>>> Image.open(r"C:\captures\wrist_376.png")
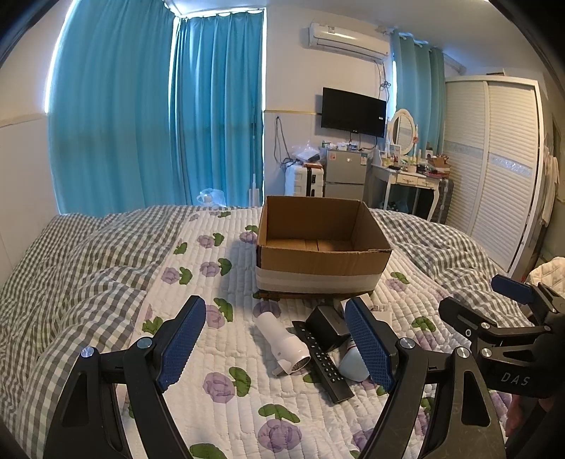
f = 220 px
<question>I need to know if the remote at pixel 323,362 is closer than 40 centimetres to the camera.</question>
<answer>Yes.</answer>
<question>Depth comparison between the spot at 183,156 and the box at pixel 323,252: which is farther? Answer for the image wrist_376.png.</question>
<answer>The spot at 183,156.</answer>
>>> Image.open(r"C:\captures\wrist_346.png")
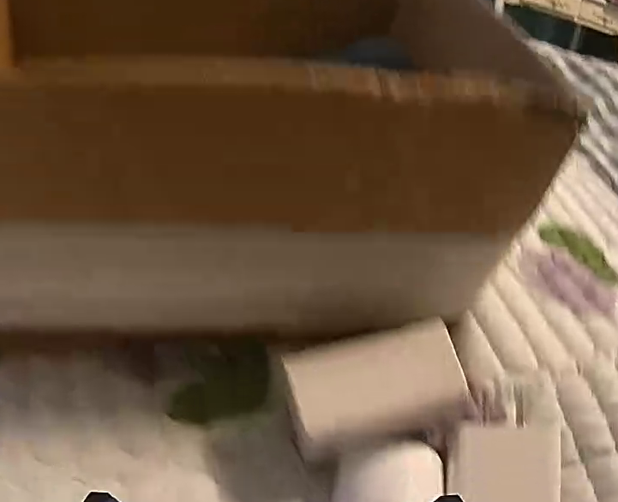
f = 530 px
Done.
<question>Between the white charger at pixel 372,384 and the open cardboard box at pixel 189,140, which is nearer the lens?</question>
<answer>The open cardboard box.</answer>
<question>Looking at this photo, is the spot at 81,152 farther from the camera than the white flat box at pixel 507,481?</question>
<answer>No.</answer>
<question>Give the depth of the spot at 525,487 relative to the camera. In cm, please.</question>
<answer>About 14.7 centimetres.</answer>
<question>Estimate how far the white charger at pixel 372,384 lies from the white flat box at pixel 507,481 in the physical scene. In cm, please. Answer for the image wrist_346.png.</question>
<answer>About 5.7 centimetres.</answer>
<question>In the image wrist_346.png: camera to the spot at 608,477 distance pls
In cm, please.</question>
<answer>About 15.6 centimetres.</answer>
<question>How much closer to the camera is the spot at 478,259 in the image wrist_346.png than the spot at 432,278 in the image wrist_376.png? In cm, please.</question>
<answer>20.9 centimetres.</answer>
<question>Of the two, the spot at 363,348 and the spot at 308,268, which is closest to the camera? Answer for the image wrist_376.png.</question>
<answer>The spot at 363,348.</answer>
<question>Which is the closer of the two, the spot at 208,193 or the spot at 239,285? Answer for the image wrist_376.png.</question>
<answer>The spot at 239,285.</answer>
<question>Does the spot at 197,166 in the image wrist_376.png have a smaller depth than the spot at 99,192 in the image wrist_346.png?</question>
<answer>No.</answer>
